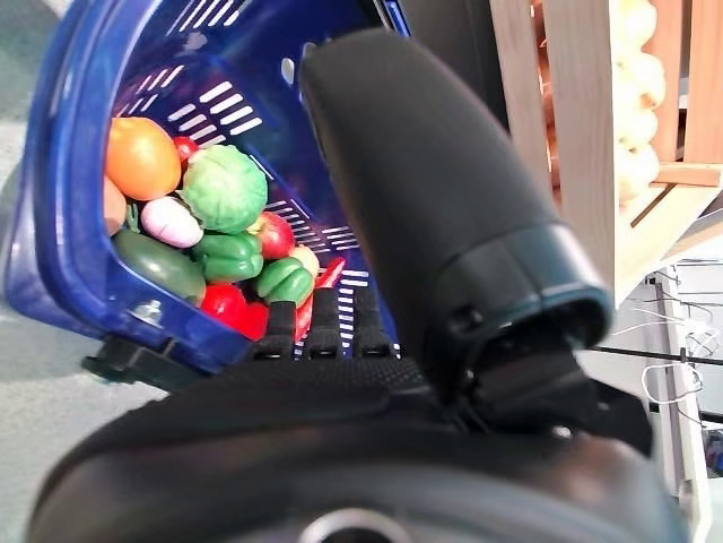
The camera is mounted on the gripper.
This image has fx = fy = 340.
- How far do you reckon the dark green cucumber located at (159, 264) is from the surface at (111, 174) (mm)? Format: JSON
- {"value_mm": 101}
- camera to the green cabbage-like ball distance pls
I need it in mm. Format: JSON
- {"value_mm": 377}
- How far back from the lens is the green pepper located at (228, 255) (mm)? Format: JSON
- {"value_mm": 422}
